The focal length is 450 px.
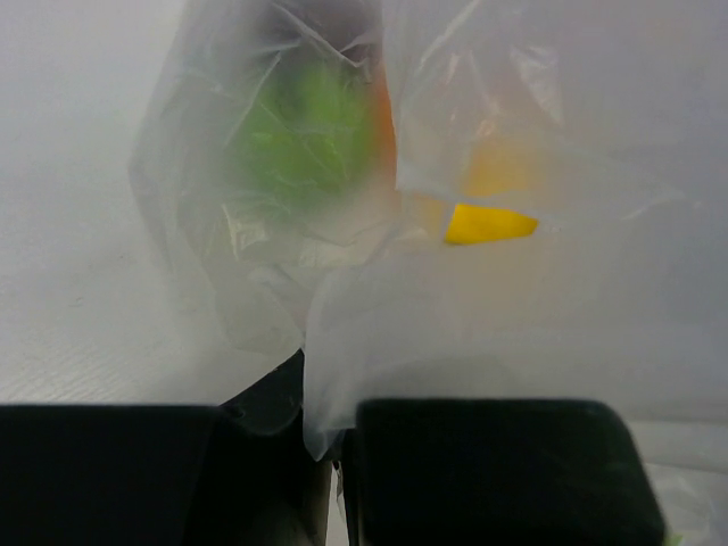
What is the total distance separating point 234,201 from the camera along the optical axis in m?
0.263

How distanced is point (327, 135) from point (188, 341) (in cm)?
15.4

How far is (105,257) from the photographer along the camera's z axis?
0.761ft

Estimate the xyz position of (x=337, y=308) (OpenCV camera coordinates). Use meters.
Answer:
(-0.012, 0.016, 0.245)

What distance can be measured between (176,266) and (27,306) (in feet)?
0.231

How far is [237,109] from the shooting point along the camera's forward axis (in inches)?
11.09

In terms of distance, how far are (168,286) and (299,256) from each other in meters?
0.074

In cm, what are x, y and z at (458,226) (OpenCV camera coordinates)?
(6.5, -3.5, 28.9)

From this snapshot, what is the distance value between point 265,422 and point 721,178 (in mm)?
427

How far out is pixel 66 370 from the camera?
21.1cm

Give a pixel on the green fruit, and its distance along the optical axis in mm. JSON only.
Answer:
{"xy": [302, 142], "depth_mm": 284}

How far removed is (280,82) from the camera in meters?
0.291

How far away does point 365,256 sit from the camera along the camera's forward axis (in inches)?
10.80

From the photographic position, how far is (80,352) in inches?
8.50

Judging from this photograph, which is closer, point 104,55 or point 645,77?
point 104,55

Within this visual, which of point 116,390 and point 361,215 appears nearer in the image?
point 116,390

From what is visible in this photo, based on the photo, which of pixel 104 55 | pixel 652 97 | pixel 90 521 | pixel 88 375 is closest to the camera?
pixel 90 521

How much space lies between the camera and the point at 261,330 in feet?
0.798
